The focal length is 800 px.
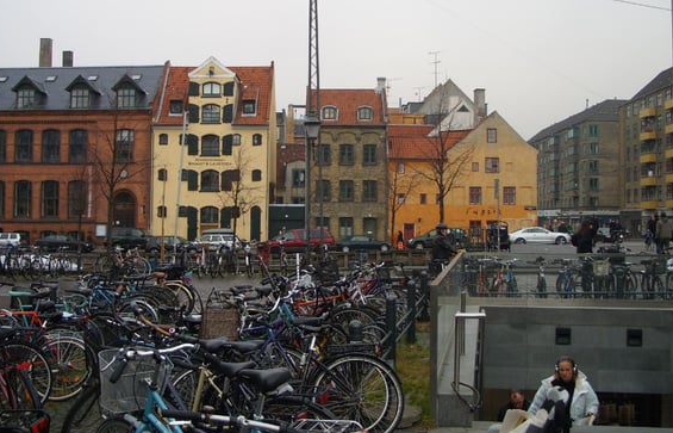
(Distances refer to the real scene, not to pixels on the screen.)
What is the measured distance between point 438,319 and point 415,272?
26.5 feet

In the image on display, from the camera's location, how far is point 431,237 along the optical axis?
154 feet

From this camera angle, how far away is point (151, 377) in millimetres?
5028

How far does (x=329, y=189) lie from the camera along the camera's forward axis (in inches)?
2261

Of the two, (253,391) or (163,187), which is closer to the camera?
(253,391)

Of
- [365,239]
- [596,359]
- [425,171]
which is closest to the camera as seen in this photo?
[596,359]

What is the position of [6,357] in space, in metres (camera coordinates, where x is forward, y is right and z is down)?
(6.96, -2.90, 1.24)

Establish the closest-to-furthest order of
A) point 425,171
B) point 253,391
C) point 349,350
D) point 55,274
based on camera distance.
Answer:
1. point 253,391
2. point 349,350
3. point 55,274
4. point 425,171

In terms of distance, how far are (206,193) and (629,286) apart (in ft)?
133

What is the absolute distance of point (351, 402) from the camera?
642 centimetres

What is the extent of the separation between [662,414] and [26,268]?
1960 cm

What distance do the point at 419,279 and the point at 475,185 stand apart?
46.2 m

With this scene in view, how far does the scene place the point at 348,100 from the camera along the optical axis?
59999mm

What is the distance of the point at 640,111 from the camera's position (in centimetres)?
7920

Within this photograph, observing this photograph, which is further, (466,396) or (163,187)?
(163,187)

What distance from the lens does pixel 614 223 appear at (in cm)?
4916

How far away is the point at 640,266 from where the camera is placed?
1692 centimetres

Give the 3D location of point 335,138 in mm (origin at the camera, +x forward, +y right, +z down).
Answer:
(58169, -88, -5643)

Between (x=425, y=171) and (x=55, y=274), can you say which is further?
(x=425, y=171)

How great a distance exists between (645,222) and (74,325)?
77.3 meters

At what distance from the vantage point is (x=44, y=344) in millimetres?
7848

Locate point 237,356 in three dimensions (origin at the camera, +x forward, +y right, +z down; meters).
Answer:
(5.78, -0.72, 1.01)

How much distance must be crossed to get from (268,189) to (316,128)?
36.2 m
